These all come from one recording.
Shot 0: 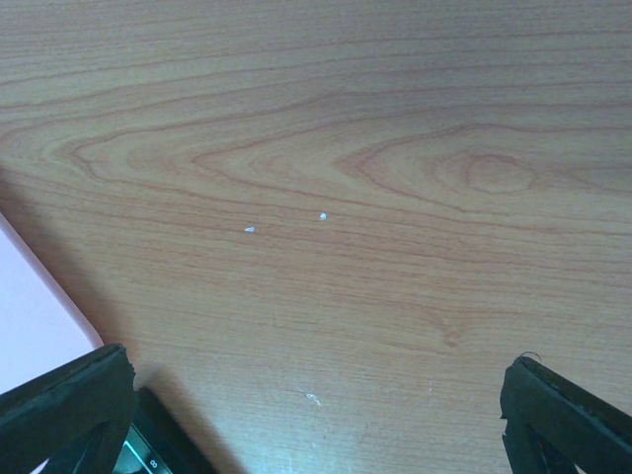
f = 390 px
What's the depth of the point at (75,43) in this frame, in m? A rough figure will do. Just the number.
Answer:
0.20
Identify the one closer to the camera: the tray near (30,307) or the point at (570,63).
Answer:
point at (570,63)
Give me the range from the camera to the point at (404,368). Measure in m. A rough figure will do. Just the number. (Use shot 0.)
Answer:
0.17
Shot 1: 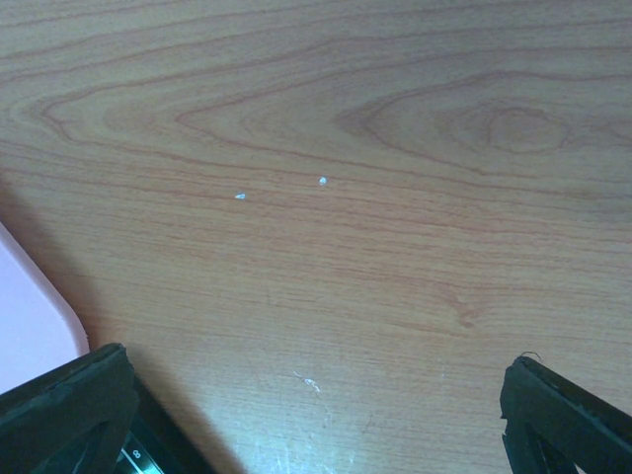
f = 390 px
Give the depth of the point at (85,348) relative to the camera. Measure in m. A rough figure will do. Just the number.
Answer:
0.17
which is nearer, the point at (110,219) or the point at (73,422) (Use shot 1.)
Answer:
point at (73,422)
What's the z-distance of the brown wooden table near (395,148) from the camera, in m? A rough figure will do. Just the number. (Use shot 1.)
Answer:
0.15
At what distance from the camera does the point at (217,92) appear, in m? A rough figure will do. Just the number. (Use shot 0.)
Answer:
0.19
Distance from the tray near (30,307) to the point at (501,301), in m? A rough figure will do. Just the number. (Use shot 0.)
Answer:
0.23
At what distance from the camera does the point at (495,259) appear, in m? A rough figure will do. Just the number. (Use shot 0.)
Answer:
0.17
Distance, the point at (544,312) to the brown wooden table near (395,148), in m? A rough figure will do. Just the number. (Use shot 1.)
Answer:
0.08
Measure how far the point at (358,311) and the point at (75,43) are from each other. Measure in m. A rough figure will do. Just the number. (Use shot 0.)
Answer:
0.20
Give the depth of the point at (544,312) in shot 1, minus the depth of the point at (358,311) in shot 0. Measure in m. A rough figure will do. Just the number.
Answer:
-0.03
